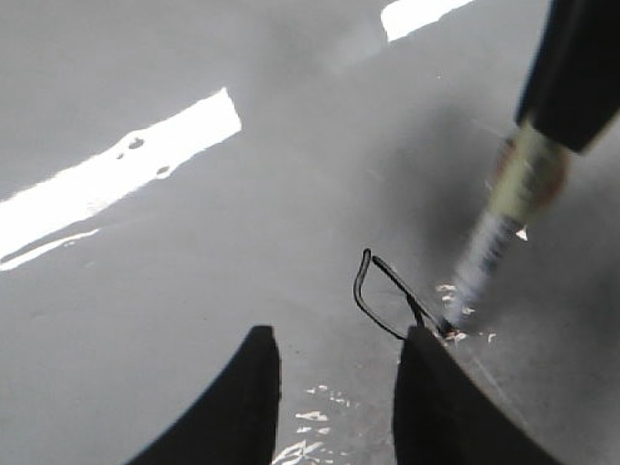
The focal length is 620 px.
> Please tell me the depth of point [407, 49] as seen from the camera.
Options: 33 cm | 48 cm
33 cm
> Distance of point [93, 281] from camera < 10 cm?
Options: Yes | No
No
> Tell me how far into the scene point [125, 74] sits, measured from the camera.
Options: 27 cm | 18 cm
27 cm
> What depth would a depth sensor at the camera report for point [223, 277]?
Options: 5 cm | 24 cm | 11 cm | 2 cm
24 cm
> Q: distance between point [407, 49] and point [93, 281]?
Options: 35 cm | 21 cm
21 cm
